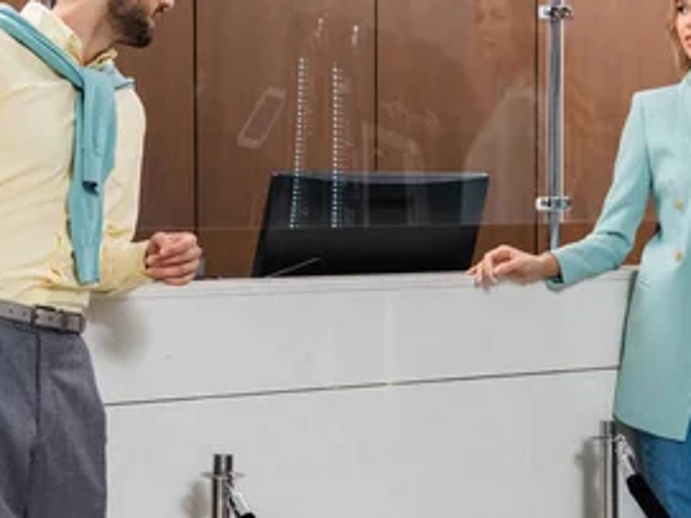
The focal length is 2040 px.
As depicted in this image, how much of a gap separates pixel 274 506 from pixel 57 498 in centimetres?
71

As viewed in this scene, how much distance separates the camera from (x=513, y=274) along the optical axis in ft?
13.5

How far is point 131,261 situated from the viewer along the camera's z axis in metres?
3.28

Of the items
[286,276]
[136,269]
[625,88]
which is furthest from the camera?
[625,88]

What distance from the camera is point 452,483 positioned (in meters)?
4.04

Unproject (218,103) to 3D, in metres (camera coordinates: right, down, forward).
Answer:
(-0.27, -0.33, 4.31)

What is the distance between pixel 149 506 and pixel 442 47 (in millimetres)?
1441

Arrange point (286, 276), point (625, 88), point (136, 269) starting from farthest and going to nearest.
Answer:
point (625, 88)
point (286, 276)
point (136, 269)

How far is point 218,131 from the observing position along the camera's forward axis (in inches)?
167

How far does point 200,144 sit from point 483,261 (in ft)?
2.09

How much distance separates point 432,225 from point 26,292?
142 centimetres

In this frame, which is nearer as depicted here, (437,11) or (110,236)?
(110,236)

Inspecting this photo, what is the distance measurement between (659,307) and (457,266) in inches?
17.3

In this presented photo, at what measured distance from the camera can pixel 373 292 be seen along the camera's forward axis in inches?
153

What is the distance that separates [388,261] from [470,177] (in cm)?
37

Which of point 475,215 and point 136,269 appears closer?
point 136,269

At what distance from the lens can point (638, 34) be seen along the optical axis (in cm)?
475

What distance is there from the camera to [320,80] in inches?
171

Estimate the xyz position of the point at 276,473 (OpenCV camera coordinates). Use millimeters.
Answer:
(-126, 392, 3732)

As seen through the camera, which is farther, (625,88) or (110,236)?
(625,88)

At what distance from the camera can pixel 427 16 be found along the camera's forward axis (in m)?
4.51

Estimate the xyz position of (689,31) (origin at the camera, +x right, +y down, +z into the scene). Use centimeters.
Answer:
(71, -47, 421)

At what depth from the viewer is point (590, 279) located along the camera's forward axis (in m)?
4.29
